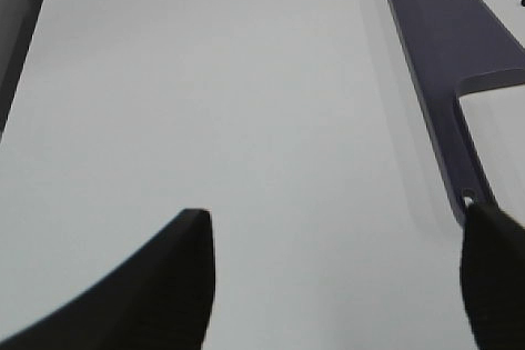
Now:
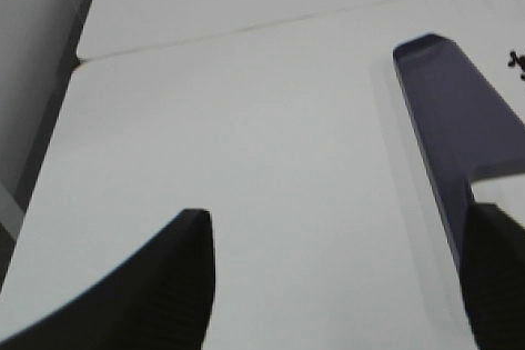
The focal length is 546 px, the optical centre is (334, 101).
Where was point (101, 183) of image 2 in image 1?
[79, 102]
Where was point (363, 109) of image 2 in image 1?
[349, 26]
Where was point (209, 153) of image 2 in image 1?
[190, 72]
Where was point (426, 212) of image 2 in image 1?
[413, 126]
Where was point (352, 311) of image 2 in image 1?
[337, 221]
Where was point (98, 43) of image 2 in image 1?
out of view
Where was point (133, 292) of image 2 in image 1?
on the gripper
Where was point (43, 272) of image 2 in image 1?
[22, 189]
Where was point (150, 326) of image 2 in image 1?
on the gripper
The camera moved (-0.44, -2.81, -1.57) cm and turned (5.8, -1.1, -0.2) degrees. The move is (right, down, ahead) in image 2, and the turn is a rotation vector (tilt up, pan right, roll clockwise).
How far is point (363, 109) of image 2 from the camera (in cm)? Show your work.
Match in image 1: (349, 26)
Lens distortion: small
With the camera's turn undone = (349, 26) rotated by (-5.8, 1.1, 0.2) degrees = (359, 82)
Parallax in y = 82 − 109 = -27 px
Pixels from centre = 82 − 101 = -19 px
Depth = (focal length × move down − pixels from centre × move ahead) / parallax = (546 × (-2.81) − (-19) × (-1.57)) / (-27) = (-1534.26 − 29.83) / (-27) = -1564.09 / (-27) = 57.9 cm
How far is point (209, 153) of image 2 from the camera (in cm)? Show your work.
Match in image 1: (190, 72)
Lens distortion: small
With the camera's turn undone = (190, 72) rotated by (-5.8, 1.1, 0.2) degrees = (201, 127)
Parallax in y = 127 − 153 = -26 px
Pixels from centre = 127 − 101 = 26 px
Depth = (focal length × move down − pixels from centre × move ahead) / parallax = (546 × (-2.81) − 26 × (-1.57)) / (-26) = (-1534.26 − (-40.82)) / (-26) = -1493.44 / (-26) = 57.4 cm
